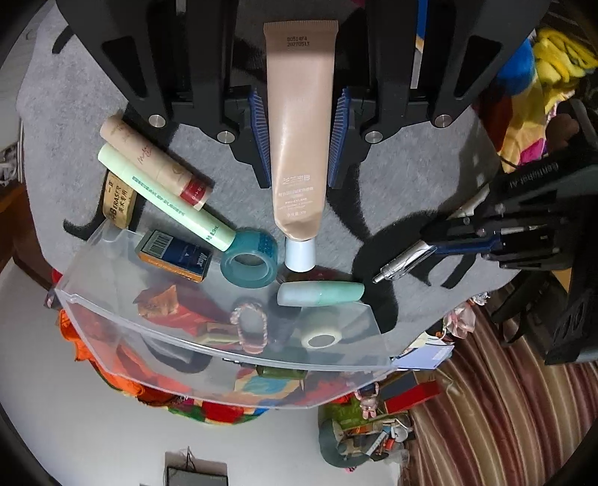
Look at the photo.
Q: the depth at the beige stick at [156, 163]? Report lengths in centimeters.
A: 10.0 centimetres
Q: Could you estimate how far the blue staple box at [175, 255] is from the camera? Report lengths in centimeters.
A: 13.7 centimetres
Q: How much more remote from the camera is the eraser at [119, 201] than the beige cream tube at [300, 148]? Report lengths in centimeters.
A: 2.1 centimetres
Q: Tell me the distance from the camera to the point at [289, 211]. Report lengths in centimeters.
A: 11.7 centimetres
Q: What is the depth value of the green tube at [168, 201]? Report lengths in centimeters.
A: 11.4 centimetres
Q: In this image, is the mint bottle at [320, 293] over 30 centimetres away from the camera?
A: no
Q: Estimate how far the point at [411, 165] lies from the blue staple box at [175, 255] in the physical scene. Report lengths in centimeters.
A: 16.1 centimetres
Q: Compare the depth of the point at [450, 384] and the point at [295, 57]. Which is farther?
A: the point at [450, 384]
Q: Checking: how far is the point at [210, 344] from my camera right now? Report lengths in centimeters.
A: 11.2 centimetres
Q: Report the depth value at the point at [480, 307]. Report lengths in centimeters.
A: 133.2 centimetres
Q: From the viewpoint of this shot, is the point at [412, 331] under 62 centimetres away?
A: yes
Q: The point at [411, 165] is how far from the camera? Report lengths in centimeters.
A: 12.6 centimetres
